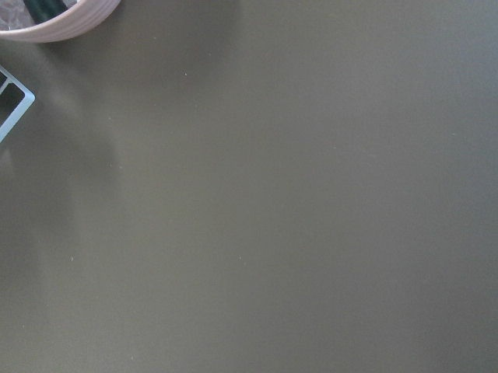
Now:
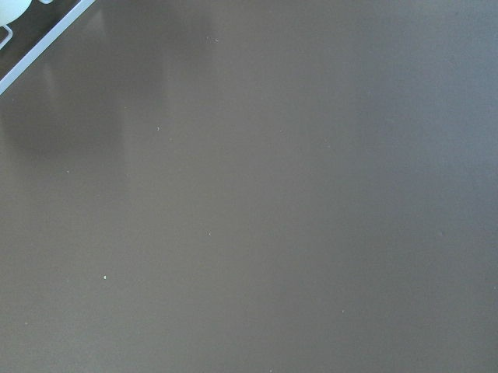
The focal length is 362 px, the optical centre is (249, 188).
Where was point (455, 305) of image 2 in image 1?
out of view
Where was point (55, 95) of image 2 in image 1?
out of view
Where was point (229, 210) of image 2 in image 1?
[148, 342]
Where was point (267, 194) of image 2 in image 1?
[183, 324]
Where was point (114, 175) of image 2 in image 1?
[37, 316]
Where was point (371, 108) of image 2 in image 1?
[282, 225]
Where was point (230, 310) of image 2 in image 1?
out of view
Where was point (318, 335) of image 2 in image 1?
out of view
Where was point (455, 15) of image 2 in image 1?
[367, 111]
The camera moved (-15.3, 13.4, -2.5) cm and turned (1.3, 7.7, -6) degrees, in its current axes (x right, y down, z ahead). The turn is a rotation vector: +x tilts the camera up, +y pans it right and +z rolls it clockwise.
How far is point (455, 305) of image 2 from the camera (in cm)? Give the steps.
Same point in image 1: out of view, so can't triangulate
Depth by eye ~ 40.0 cm
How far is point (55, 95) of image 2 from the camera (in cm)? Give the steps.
Same point in image 1: out of view, so can't triangulate
Depth by eye ~ 37.3 cm
